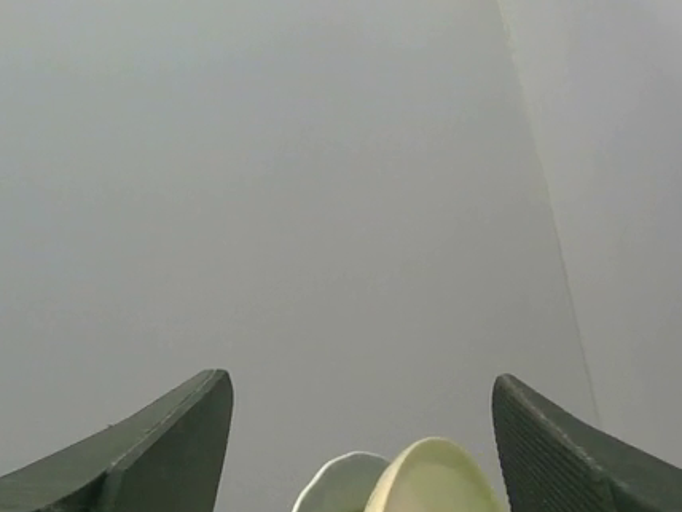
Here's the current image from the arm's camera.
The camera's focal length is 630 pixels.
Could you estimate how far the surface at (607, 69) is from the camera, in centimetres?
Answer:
57
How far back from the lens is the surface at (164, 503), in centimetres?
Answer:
10
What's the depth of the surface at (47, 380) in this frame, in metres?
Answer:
0.42
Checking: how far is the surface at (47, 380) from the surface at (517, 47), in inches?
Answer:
21
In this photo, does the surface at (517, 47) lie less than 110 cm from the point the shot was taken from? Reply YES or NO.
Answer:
YES.
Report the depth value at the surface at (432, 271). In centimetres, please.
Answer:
58
